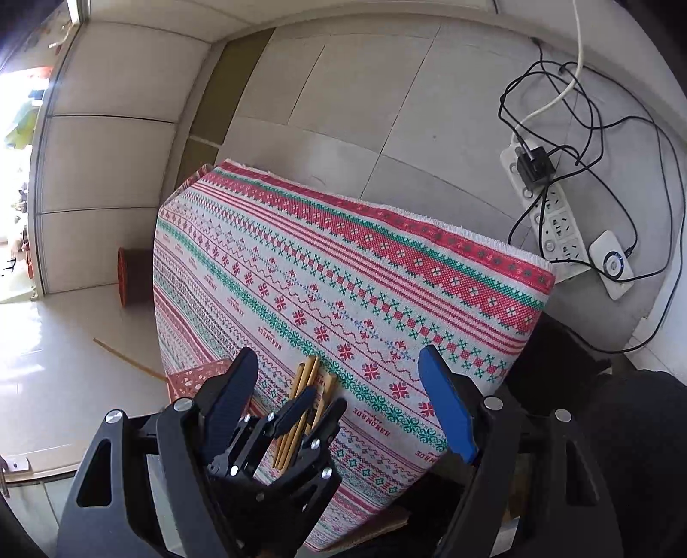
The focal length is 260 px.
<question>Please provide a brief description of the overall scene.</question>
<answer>A black gripper is positioned over a surface covered with a patterned cloth in red, green and white, with several slender wooden sticks near its jaws. A pinkish-red container stands at the edge of the cloth. Grey floor tiles, a white power strip and tangled black cables are visible beyond it.</answer>
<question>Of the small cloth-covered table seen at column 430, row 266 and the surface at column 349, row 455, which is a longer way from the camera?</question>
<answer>surface at column 349, row 455</answer>
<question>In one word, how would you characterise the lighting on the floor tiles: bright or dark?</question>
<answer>Bright</answer>
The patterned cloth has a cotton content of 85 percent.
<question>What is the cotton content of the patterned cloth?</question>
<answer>85 percent</answer>
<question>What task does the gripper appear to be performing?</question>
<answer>Handling thin wooden sticks</answer>
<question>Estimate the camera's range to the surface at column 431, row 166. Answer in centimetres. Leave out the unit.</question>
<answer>39.8</answer>
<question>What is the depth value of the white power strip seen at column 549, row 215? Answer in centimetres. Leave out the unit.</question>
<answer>27.5</answer>
